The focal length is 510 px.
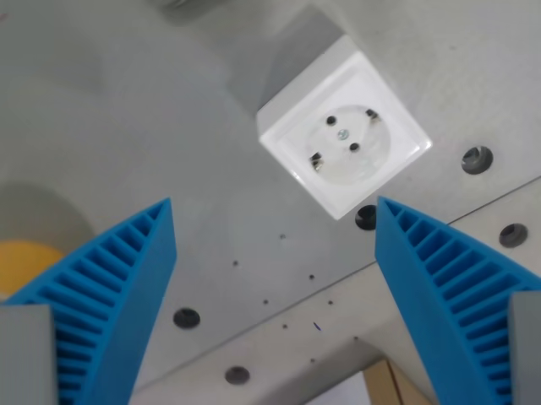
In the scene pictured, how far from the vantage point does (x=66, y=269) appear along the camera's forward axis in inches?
4.21

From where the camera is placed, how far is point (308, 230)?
32.1cm

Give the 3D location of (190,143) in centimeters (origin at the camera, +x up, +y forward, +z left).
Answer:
(3.7, 29.3, 4.7)

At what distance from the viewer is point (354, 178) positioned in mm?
254

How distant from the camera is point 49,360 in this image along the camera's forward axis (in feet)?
0.281

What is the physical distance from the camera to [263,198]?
1.019ft

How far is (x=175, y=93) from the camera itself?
28.1 cm

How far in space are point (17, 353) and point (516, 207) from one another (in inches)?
11.98

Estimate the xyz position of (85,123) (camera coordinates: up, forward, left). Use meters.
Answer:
(0.047, 0.286, 0.104)

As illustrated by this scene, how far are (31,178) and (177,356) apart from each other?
15.6cm

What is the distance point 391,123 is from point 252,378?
22.3 cm

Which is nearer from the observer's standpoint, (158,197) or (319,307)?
(158,197)

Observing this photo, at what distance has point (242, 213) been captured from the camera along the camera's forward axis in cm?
31.5

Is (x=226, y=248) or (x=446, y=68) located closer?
(x=446, y=68)

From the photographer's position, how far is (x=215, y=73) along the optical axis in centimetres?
27.7

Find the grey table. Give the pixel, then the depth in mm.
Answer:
[127, 126], 288 mm

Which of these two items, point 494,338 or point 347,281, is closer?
point 494,338

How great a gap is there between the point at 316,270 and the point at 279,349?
0.230 ft
